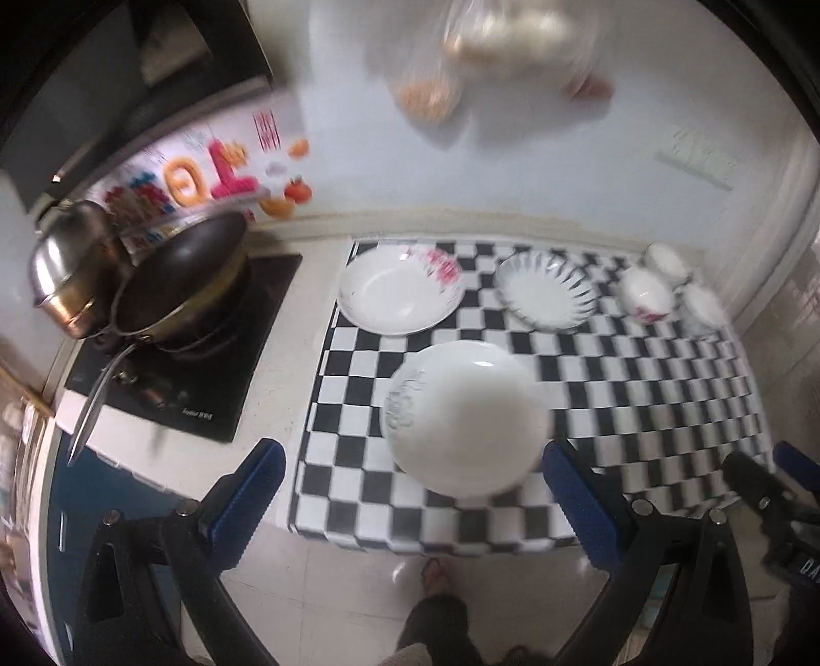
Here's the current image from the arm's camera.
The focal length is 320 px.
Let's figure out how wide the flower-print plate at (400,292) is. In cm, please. 21.1 cm
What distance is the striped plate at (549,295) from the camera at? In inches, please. 19.7 in
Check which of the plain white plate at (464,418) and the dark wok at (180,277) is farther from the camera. The dark wok
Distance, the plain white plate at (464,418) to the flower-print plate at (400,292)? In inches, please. 9.5 in
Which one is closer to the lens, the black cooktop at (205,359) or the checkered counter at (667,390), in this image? The checkered counter
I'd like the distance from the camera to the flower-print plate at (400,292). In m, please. 0.521 m
